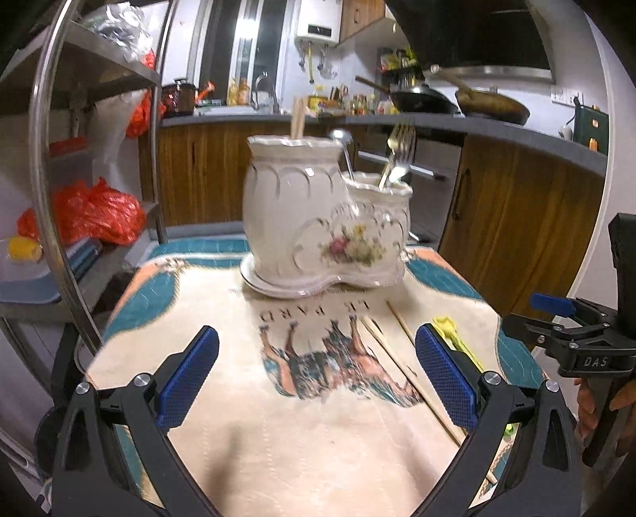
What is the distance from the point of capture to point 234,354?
177 millimetres

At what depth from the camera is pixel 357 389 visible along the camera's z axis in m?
0.158

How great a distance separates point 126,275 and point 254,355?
86.4 cm

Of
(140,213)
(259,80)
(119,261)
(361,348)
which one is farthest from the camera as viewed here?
(259,80)

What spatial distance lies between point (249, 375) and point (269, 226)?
11.8cm

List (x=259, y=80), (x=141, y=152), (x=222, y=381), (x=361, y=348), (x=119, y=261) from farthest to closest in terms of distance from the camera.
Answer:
(x=259, y=80) → (x=141, y=152) → (x=119, y=261) → (x=361, y=348) → (x=222, y=381)

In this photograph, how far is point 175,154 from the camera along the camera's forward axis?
1.194 metres

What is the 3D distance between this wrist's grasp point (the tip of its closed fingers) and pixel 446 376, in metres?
0.075

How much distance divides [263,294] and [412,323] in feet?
0.513

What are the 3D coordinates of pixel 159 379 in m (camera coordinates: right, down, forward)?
(-0.054, 0.041, 0.065)

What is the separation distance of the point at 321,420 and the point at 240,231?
1557 millimetres

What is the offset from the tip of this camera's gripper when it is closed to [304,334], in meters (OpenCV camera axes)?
(-0.009, 0.029, 0.075)

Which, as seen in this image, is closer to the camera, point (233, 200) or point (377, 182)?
point (377, 182)

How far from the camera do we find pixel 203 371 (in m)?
0.090

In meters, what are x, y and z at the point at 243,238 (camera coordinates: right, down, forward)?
(-0.100, -0.031, 0.332)

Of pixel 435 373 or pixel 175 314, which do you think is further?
pixel 175 314

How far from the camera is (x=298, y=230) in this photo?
0.638ft

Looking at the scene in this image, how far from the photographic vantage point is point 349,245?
0.746 ft

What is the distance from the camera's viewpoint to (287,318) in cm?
22.2

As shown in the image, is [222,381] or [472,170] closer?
[222,381]

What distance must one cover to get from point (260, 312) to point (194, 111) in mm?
1894

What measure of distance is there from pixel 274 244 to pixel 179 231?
152.0 centimetres

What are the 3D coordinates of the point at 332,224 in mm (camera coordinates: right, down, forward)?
(15, -31, 206)

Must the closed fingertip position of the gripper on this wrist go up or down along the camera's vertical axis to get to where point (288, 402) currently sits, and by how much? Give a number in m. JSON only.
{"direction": "down", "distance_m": 0.061}

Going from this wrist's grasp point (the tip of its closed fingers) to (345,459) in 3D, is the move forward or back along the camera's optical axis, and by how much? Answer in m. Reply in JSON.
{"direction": "back", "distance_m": 0.021}

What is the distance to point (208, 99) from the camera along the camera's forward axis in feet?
5.184

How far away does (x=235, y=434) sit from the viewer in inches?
4.64
